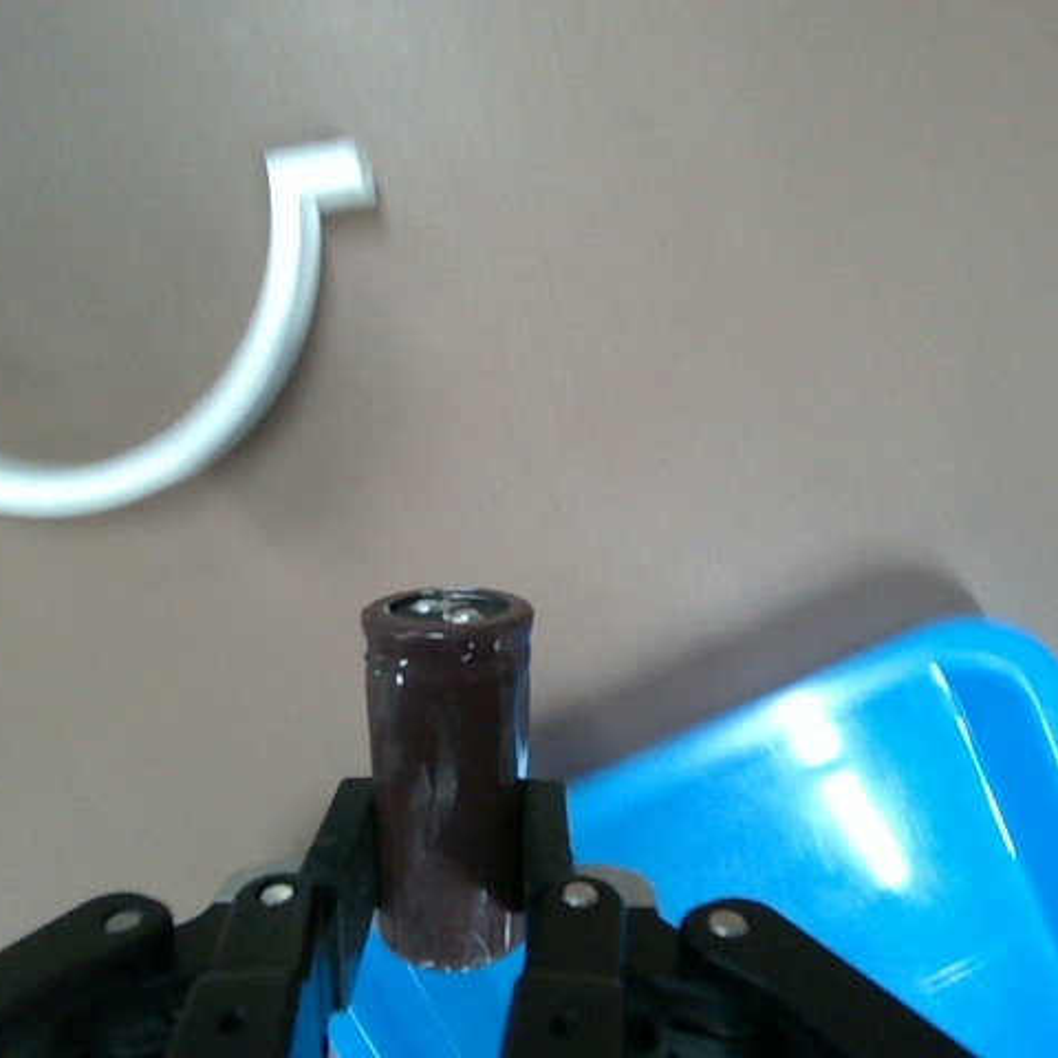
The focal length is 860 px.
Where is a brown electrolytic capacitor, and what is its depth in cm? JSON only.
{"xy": [448, 799], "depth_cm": 14.3}
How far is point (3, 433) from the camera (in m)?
0.271
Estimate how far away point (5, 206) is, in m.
0.259
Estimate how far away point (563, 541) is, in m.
0.280
